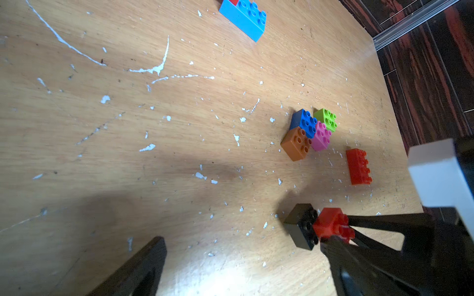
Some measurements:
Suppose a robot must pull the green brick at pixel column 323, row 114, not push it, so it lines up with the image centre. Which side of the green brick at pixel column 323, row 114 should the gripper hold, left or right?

left

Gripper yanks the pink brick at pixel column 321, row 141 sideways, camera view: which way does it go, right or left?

left

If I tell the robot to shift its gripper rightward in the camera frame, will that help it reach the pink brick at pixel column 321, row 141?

yes

